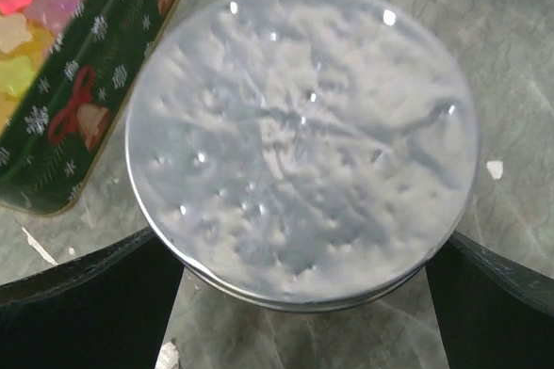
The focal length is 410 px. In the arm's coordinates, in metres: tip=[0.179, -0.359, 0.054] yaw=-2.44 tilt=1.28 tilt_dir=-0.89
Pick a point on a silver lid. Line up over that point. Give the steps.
Silver lid: pixel (301, 135)
Where the gripper would land: (304, 227)
Error right in the picture ≈ -0.003 m
Error up in the picture ≈ 0.005 m
Picture right, in the arm's axes = (cos(yaw), sin(yaw)) = (cos(-2.44), sin(-2.44)) = (-0.764, -0.645)
Picture up, in the arm's axes = (-sin(yaw), cos(yaw)) = (0.645, -0.764)
Move = error right · picture right + error up · picture up = -0.003 · (-0.764, -0.645) + 0.005 · (0.645, -0.764) = (0.006, -0.002) m
New position = tip + move = (0.179, -0.359) + (0.006, -0.002) = (0.185, -0.361) m
Distance to move = √(0.006² + (-0.002)²) = 0.006 m
Lined up before the move (within 0.02 m)? 0.006 < 0.02, so yes
